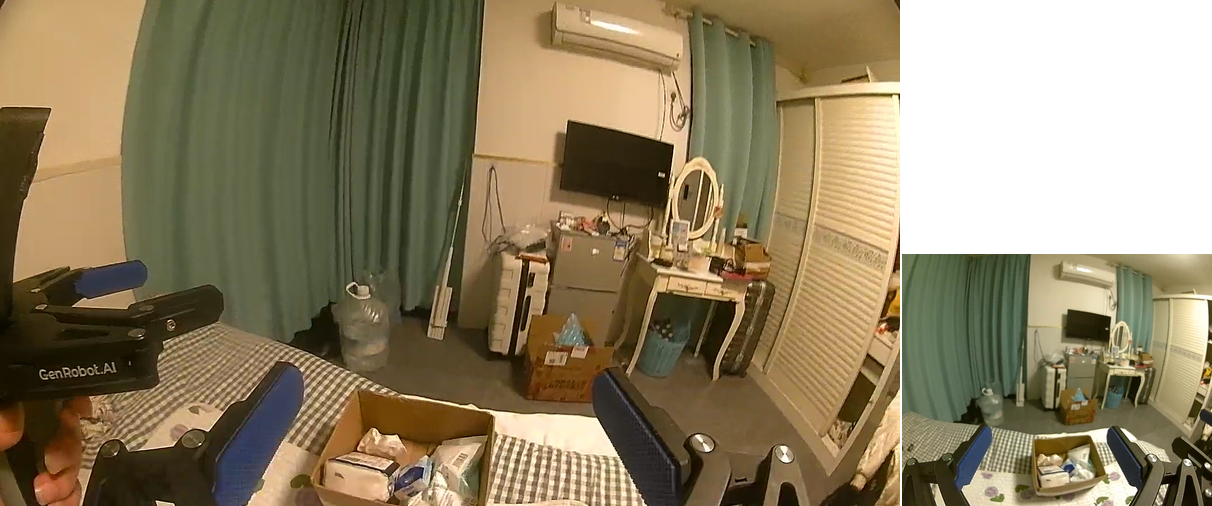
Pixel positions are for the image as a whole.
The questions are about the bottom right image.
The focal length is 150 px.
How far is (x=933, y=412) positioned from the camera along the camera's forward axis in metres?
0.980

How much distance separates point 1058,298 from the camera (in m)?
1.906

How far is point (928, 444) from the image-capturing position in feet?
1.417

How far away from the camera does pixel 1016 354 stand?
7.021ft

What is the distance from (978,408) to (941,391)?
0.765 metres

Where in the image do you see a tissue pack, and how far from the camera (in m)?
(1052,475), 0.349 m

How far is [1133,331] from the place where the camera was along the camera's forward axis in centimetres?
216.4

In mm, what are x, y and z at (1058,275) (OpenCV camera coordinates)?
(53, -1570, 1778)

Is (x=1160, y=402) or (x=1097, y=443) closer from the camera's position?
(x=1097, y=443)

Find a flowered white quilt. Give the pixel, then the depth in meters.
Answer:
(1006,494), 0.347 meters

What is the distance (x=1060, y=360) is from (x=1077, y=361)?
0.724 feet

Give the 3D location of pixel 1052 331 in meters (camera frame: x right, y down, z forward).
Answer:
(-0.051, -0.719, 2.056)

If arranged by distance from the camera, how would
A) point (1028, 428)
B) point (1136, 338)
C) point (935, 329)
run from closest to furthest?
1. point (935, 329)
2. point (1028, 428)
3. point (1136, 338)

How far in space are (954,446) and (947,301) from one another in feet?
5.089

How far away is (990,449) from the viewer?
508 mm

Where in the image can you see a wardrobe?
(1186, 359)

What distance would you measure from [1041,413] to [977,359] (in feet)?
4.216

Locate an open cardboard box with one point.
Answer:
(1093, 478)

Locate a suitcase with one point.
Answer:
(1052, 385)

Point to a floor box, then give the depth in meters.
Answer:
[1077,408], 1.692 meters

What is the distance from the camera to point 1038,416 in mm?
1925

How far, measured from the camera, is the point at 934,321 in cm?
95.3

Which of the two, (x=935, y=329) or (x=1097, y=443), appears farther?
(x=935, y=329)
